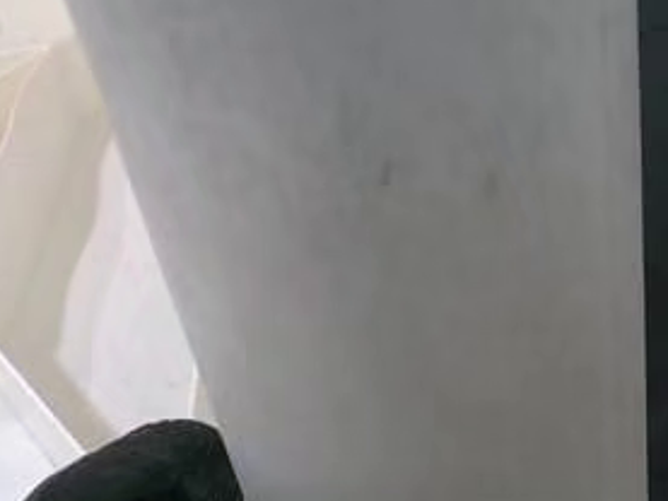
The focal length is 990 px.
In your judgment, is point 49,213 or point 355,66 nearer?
point 355,66

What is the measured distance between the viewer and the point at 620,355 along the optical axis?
80mm

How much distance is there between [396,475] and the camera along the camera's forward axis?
0.247 feet

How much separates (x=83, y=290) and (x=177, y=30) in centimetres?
27.4

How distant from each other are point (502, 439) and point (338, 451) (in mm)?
13

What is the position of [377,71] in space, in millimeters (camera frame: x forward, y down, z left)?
(62, -11, -3)

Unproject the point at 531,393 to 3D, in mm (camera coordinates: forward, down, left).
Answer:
(73, 11, -15)

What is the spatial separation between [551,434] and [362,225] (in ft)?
0.078

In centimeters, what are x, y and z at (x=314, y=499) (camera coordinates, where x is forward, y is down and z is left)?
(8.1, 2.1, 0.2)

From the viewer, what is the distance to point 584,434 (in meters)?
0.078

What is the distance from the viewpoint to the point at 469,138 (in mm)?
64

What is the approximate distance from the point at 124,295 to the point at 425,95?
10.73 inches

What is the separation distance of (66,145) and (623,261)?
1.144 ft

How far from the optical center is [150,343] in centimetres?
29.7

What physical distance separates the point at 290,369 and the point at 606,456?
2.8cm

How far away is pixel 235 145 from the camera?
0.066 metres

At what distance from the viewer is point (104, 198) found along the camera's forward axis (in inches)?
14.76

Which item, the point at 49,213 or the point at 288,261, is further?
the point at 49,213

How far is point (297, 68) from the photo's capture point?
62 millimetres

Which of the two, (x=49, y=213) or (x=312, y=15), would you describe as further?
(x=49, y=213)

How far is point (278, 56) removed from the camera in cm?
6.3
